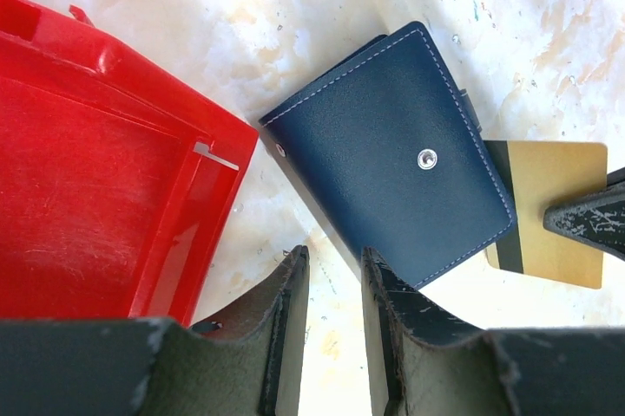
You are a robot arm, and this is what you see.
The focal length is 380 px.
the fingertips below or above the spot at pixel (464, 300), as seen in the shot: above
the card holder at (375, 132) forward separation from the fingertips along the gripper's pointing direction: 4.2 centimetres
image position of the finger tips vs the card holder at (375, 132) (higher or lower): lower
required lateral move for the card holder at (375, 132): right
